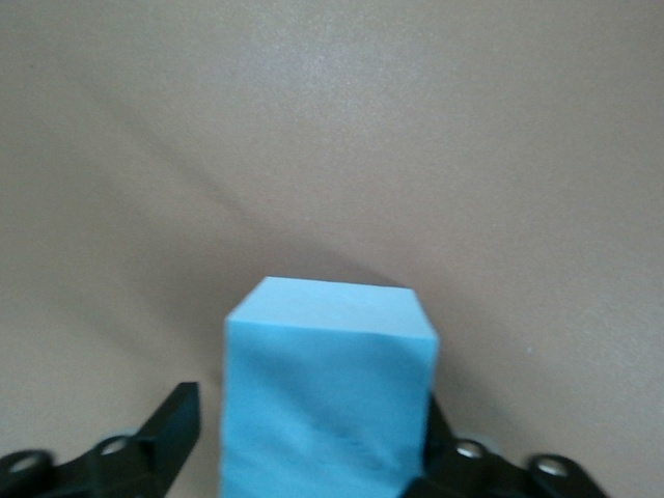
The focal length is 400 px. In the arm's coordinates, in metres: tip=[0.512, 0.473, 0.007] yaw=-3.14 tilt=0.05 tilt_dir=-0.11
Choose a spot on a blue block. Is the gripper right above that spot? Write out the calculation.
Blue block: at (327, 398)
Spot straight below the gripper: (308, 396)
Offset right in the picture ≈ 0.011 m
Offset up in the picture ≈ 0.023 m
Picture right, in the arm's axes = (cos(yaw), sin(yaw)) = (cos(-3.14), sin(-3.14)) = (-1.000, -0.002)
Picture up, in the arm's axes = (-sin(yaw), cos(yaw)) = (0.002, -1.000)
Move = offset right × picture right + offset up × picture up = 0.011 × (-1.000, -0.002) + 0.023 × (0.002, -1.000) = (-0.011, -0.023) m
New position = tip + move = (0.512, 0.473) + (-0.011, -0.023) = (0.501, 0.450) m
Length of the move = √((-0.011)² + (-0.023)²) = 0.025 m
Lined up (within 0.02 m)? 0.025 ≥ 0.02, so no
